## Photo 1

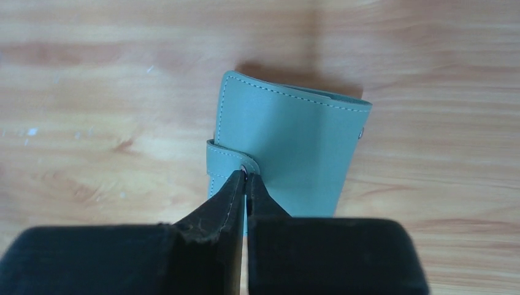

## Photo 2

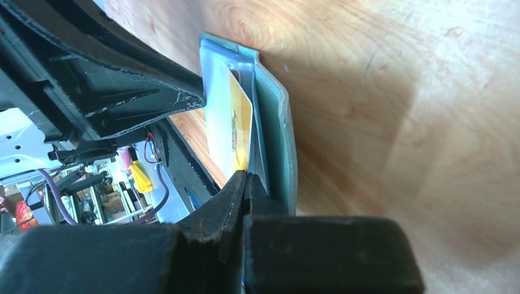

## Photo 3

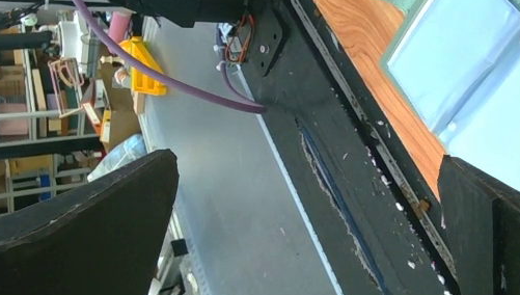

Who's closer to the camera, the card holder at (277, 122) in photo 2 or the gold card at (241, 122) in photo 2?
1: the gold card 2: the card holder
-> 2: the card holder
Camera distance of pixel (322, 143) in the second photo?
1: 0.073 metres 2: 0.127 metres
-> 2: 0.127 metres
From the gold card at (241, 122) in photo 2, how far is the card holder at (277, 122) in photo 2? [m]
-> 0.028 metres
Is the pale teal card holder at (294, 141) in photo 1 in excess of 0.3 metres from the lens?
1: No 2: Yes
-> 1: No
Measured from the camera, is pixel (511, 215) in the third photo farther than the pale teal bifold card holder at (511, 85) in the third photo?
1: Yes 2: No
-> 2: No
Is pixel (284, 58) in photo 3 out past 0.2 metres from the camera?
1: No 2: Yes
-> 2: Yes
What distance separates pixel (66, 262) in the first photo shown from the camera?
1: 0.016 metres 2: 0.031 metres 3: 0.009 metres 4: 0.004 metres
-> 2: 0.031 metres
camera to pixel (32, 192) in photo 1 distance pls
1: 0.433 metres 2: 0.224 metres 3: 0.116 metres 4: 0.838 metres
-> 2: 0.224 metres
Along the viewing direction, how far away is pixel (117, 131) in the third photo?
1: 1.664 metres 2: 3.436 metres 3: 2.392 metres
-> 2: 3.436 metres
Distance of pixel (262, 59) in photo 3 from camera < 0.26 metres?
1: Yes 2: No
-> 2: No
